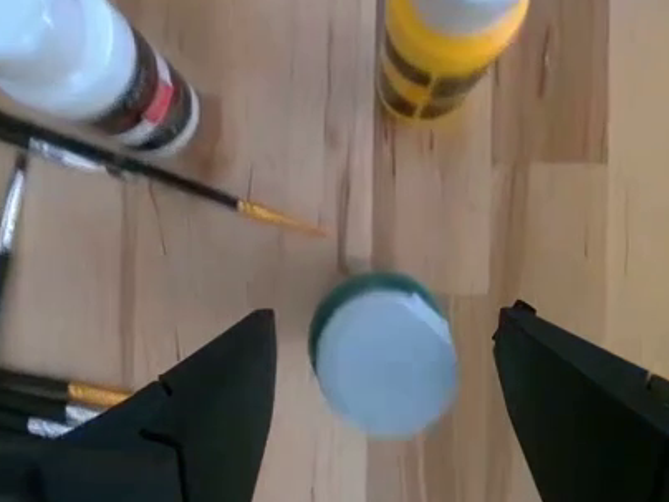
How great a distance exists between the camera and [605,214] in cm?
19.8

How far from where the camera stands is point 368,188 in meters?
0.201

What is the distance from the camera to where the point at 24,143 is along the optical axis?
0.202 metres

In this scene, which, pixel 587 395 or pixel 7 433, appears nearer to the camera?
pixel 587 395

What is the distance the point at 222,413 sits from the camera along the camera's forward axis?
0.071 m

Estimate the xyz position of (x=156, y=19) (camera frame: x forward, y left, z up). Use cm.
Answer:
(20.4, 6.8, 8.9)

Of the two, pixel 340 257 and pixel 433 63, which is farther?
pixel 340 257

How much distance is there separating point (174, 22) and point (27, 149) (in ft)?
0.243

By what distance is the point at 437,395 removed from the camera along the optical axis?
3.98 inches

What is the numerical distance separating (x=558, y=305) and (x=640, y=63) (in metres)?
0.096

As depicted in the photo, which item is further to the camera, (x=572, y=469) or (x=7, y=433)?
(x=7, y=433)

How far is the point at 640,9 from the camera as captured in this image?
198 mm

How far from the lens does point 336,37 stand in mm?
201

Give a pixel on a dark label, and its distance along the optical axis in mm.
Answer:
(148, 90), 153 mm

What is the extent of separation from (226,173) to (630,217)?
15.2cm

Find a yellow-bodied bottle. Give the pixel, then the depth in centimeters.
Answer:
[457,20], 11.3 centimeters

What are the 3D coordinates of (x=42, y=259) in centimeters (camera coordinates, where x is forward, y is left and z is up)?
(20.4, 11.1, -0.3)

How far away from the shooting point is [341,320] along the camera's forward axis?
0.335 ft

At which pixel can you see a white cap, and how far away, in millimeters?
[383,360], 101 millimeters

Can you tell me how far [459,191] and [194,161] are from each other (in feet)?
0.329
